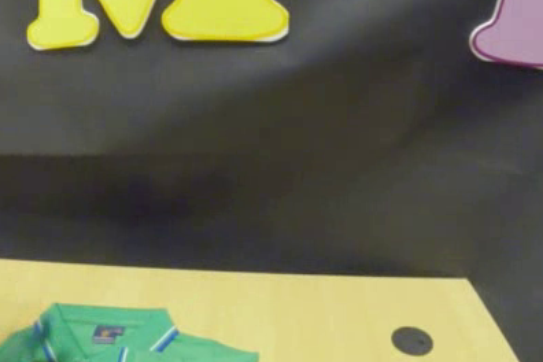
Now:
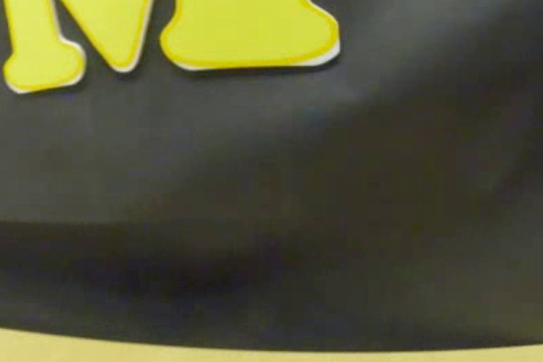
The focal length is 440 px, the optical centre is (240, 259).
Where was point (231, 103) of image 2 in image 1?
[205, 67]
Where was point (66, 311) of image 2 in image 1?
[42, 242]
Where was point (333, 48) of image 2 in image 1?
[283, 31]
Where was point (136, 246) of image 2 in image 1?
[115, 178]
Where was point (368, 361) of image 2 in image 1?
[298, 280]
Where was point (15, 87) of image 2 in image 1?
[35, 44]
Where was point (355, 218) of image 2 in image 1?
[290, 158]
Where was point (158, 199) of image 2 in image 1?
[139, 138]
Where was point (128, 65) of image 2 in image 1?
[133, 33]
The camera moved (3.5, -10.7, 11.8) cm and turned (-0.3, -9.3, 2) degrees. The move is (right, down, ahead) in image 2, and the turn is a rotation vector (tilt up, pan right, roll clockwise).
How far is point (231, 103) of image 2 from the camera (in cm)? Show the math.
Match in image 1: (205, 67)
Lens distortion: too large to triangulate
Estimated depth: about 35.3 cm
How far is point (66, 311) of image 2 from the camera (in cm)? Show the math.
Match in image 1: (42, 242)
Lens distortion: too large to triangulate
Estimated depth: about 57.6 cm
